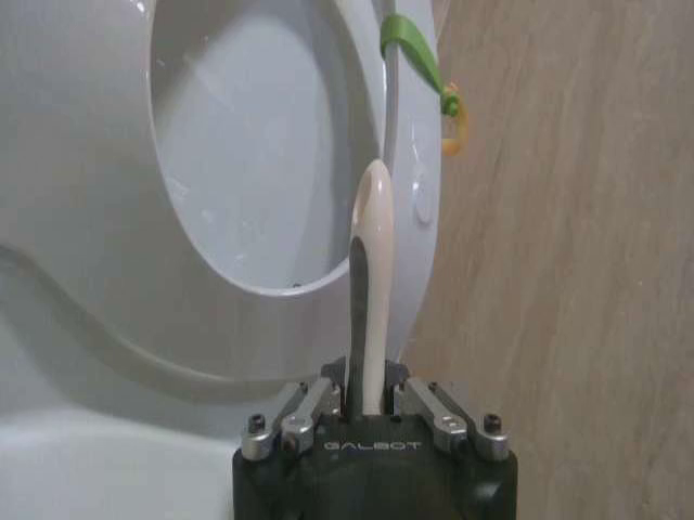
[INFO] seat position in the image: x=98, y=228
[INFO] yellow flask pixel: No yellow flask in this image
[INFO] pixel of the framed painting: Not found
